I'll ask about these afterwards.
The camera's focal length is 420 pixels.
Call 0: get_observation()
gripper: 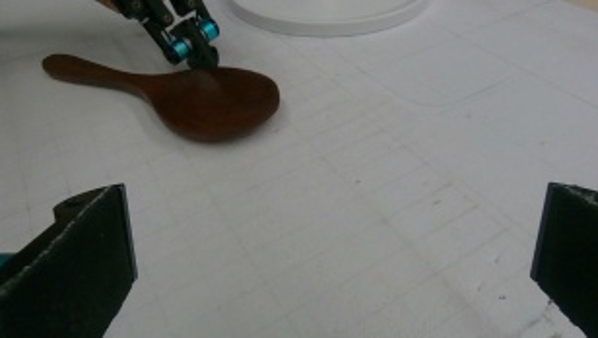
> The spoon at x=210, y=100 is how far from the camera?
292 mm
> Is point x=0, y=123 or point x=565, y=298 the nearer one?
Point x=565, y=298
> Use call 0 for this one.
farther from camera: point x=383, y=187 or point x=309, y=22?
Point x=309, y=22
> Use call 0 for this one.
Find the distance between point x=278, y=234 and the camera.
218 mm
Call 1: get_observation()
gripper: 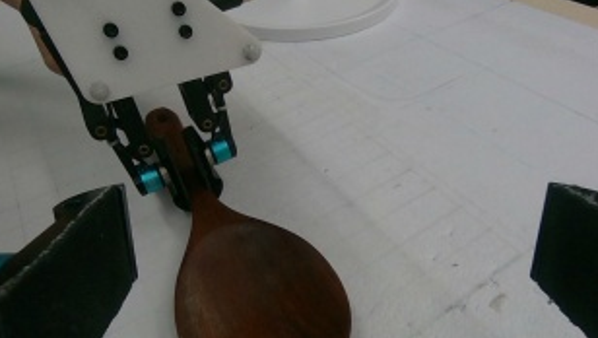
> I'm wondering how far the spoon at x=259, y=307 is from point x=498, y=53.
302 mm
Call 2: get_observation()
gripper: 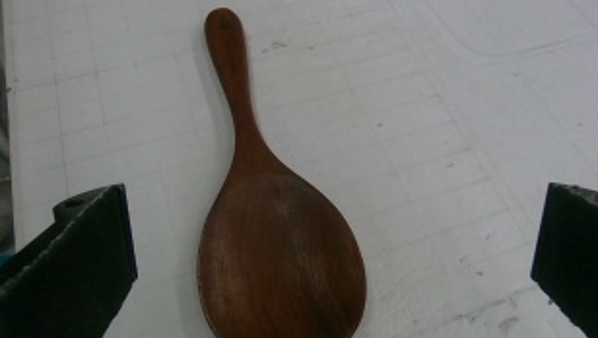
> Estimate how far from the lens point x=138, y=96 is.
244 mm
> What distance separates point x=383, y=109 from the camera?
248 mm
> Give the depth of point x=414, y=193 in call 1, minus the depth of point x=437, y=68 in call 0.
-80 mm
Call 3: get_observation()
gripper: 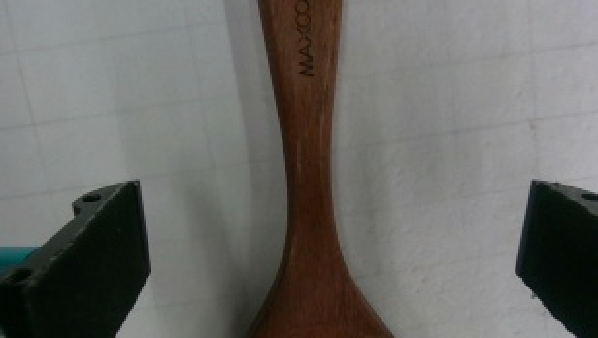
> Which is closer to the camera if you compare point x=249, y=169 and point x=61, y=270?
Point x=61, y=270
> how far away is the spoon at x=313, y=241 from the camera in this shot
112 mm
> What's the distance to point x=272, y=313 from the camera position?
113 mm
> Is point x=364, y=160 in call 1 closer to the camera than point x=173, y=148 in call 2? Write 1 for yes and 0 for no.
0
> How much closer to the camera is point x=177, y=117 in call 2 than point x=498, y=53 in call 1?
122 mm
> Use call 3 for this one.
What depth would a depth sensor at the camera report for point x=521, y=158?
126 mm
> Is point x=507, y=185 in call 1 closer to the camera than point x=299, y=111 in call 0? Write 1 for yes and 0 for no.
1
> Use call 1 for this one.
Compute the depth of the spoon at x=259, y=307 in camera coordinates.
179 mm
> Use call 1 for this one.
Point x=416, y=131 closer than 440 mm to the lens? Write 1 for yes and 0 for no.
1
